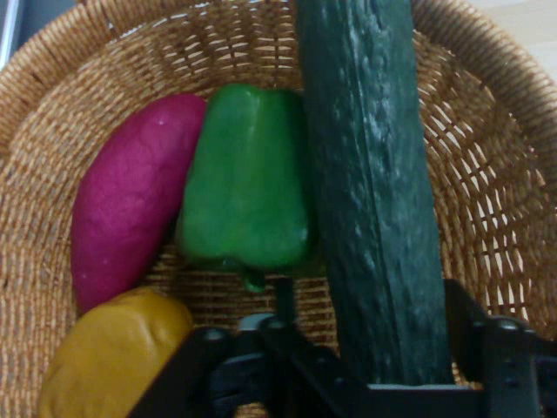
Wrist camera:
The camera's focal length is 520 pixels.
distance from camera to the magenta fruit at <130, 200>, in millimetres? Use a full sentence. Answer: Looking through the camera, the magenta fruit at <130, 200> is about 239 mm away.
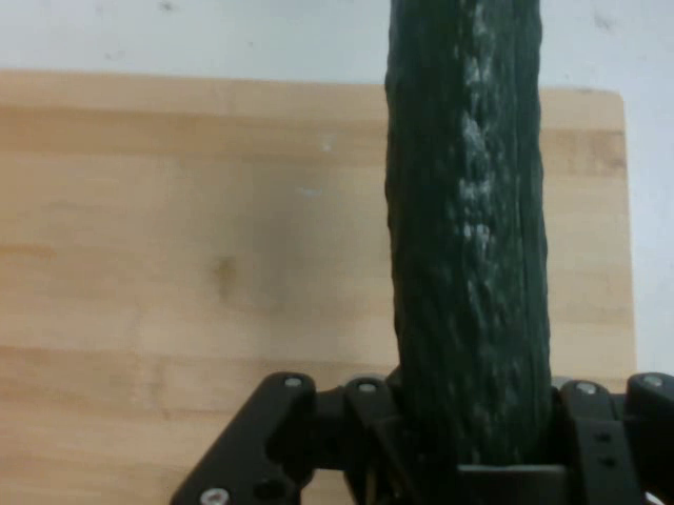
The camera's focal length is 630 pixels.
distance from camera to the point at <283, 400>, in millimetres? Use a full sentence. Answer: Looking through the camera, the point at <283, 400> is about 132 mm away.
